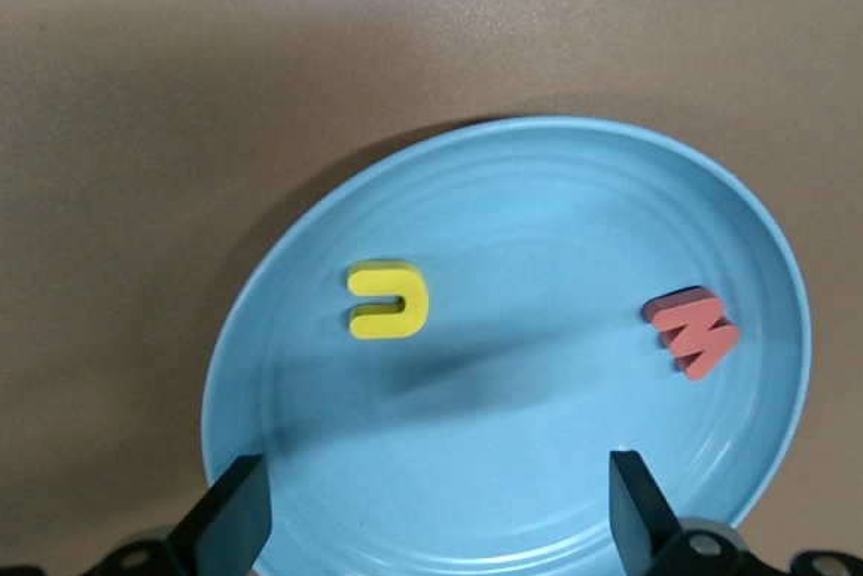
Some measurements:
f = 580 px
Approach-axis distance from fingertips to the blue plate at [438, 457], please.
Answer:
Looks like 4.1cm.
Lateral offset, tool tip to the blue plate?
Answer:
Maybe 0.4cm to the left.
